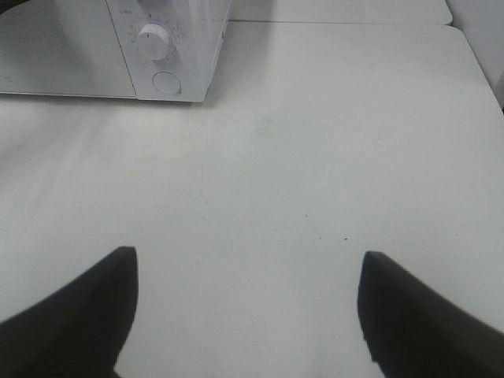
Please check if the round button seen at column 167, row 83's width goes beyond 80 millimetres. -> No.
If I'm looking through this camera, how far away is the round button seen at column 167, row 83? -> The round button seen at column 167, row 83 sits about 20.0 inches away.
